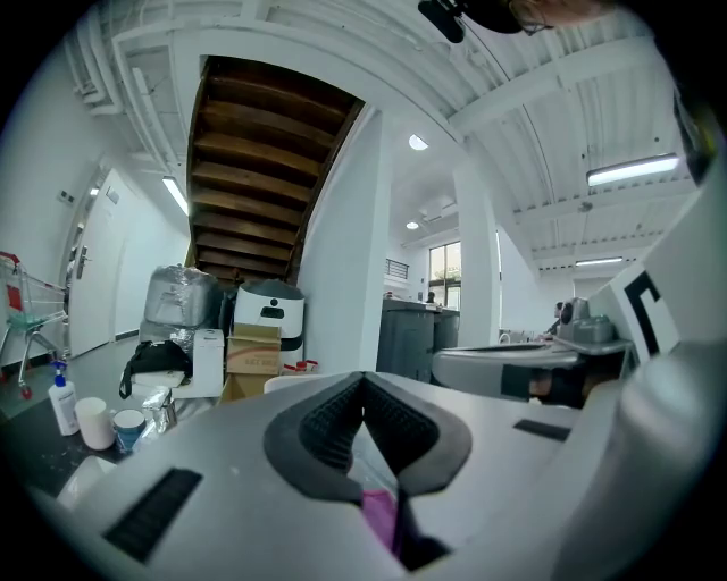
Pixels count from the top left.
Query: What's the camera depth reading for point column 252, row 326? A rough figure will do.
Result: About 3ft.
Query: which is deeper point column 230, row 362 or point column 435, row 279
Result: Point column 435, row 279.
Query: Let me know the depth of point column 432, row 221. A rough figure will do.
Result: About 22ft.
